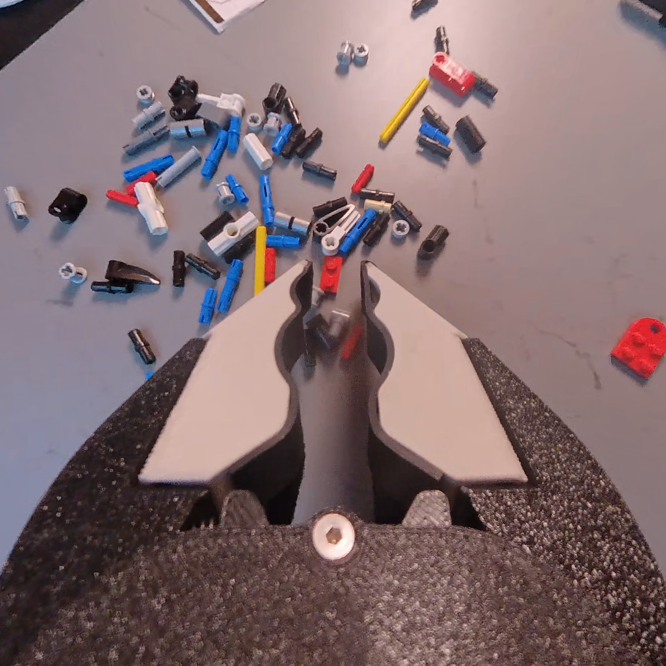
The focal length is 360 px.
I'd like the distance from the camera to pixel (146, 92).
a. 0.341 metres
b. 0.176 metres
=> b
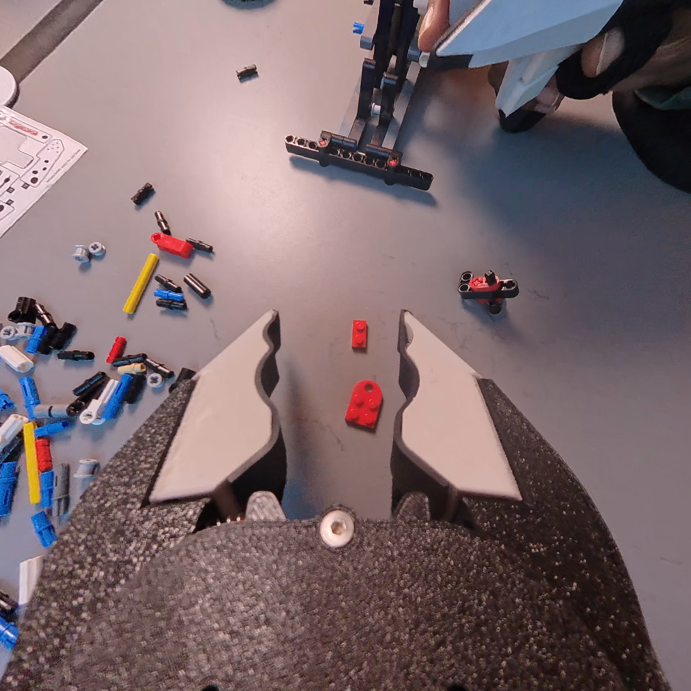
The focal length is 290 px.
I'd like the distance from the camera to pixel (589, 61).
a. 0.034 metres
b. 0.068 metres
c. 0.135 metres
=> c
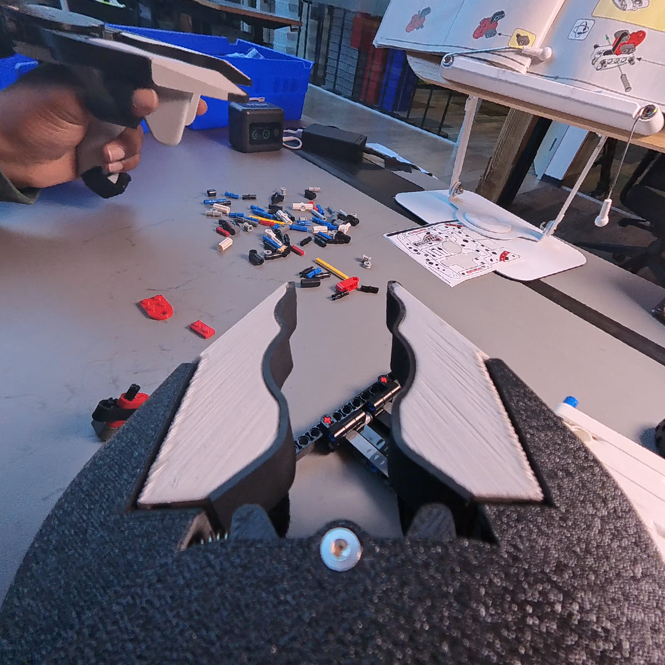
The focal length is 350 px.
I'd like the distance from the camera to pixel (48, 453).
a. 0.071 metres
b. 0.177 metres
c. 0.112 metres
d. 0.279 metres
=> b
